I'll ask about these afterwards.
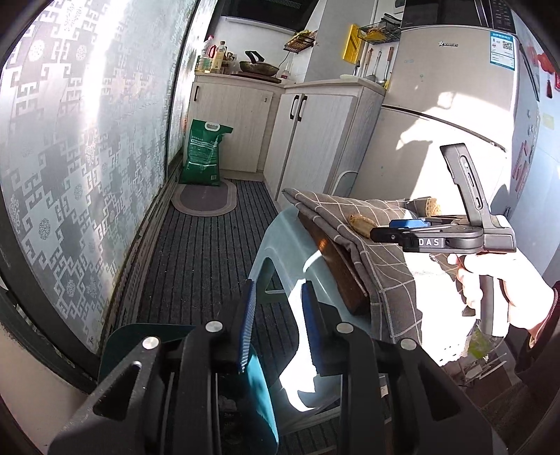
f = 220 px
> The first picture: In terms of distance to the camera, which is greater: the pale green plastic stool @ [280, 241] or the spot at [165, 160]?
The spot at [165, 160].
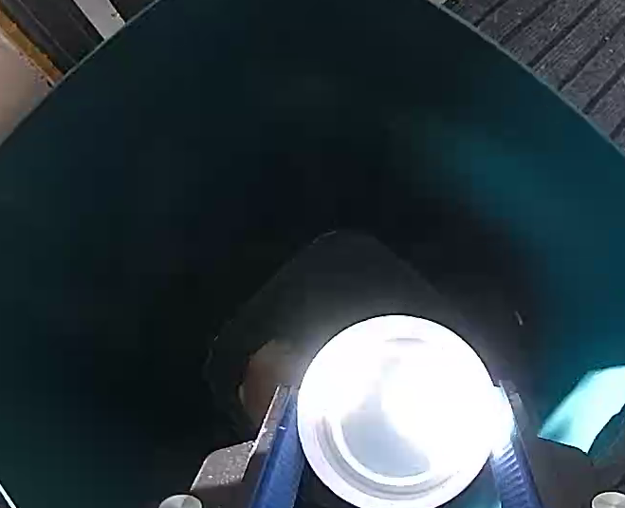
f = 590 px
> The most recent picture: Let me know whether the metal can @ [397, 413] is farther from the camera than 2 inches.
Yes.
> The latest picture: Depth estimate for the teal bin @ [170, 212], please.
Depth: 12.1 inches.
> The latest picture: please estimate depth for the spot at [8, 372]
Maybe 8.5 inches.
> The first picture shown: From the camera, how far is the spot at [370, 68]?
About 42.1 inches from the camera.
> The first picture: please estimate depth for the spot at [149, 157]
Estimated at 25.2 inches.
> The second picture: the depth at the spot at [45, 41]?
The camera is 10.1 inches from the spot at [45, 41].
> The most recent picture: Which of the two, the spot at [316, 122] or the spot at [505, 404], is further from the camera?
The spot at [316, 122], by depth.
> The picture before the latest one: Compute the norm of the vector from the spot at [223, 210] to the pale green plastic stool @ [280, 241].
They're about 34.1 inches apart.
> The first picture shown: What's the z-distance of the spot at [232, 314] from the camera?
Estimated at 3.6 inches.
